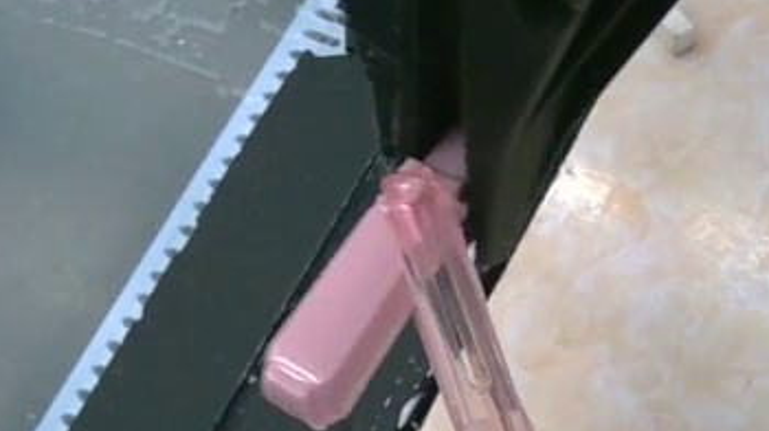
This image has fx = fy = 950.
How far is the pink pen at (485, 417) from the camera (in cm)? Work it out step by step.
Physical size ≈ 1.1 cm
Edge pixels: (454, 428), (521, 405)
Size in the image = √((521 − 454)² + (428 − 405)²) = 71 px
Distance = focal length × physical size / size in the image = 950 × 1.1 / 71 = 14.7 cm
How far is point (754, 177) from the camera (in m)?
0.342
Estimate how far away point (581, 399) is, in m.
0.329
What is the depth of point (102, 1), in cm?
43.0
